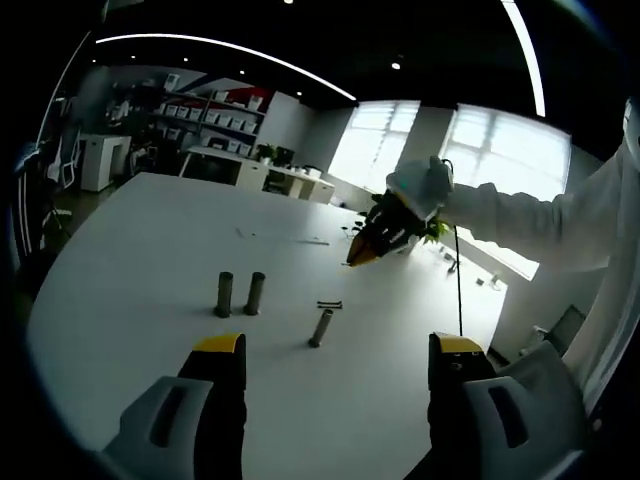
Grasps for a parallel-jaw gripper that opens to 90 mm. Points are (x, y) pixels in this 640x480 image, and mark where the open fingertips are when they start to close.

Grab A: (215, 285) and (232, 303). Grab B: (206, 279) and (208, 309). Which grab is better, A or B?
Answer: A

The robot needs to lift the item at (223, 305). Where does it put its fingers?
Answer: [[210, 292], [238, 297]]

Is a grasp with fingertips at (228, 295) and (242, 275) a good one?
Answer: No

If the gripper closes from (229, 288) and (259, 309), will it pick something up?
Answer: No

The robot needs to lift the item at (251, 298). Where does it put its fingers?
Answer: [[242, 289], [269, 296]]

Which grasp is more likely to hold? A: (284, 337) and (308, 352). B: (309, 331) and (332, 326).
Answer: B

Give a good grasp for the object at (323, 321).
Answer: [[309, 323], [331, 333]]

